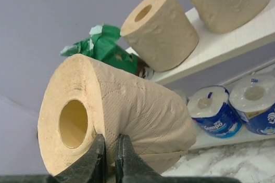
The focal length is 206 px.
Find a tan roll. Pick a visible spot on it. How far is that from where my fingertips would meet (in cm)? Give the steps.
Where the fingertips would meet: at (112, 138), depth ≈ 14.9 cm
Tan roll: at (131, 112), depth ≈ 15.0 cm
Ahead = object depth − fingertip depth = 15.0 − 14.9 = 0.1 cm
Right of the fingertips ≈ 1.4 cm
Down from the fingertips ≈ -1.9 cm
Total distance = √(ahead² + right² + down²) = √(0.1² + 1.4² + (-1.9)²) = 2.4 cm
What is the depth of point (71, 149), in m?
0.165
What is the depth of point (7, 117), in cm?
89.6
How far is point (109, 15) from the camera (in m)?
0.601
